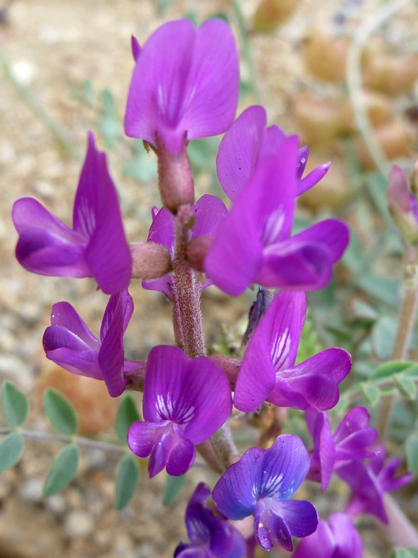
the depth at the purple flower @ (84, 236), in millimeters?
About 101mm from the camera.
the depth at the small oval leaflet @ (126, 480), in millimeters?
About 148mm from the camera.
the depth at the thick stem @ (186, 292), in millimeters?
About 104mm from the camera.
